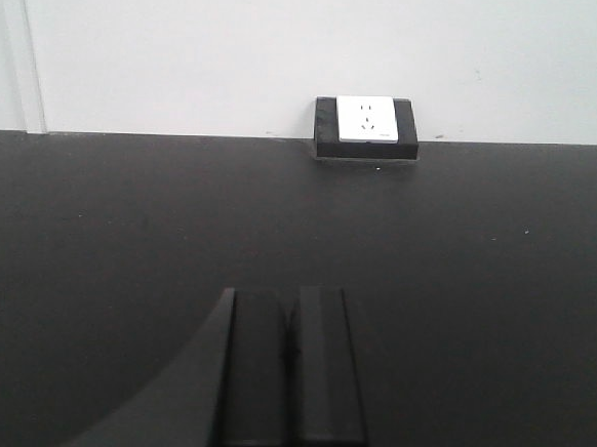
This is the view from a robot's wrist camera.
Could you estimate how far the point at [513, 171] is from the camera?
About 71.1 cm from the camera.
Could you estimate how far the point at [79, 44] is from the camera?
About 74.2 cm from the camera.
Could you estimate how far the point at [588, 81] is from the camera?
About 78.0 cm from the camera.
Could you estimate how far the point at [324, 175] is from the camera?
About 67.5 cm from the camera.
Could you estimate how far the point at [358, 397] is from the camera?
About 8.4 cm from the camera.
Could you estimate how far the point at [482, 306] is from the camera?
About 43.2 cm from the camera.
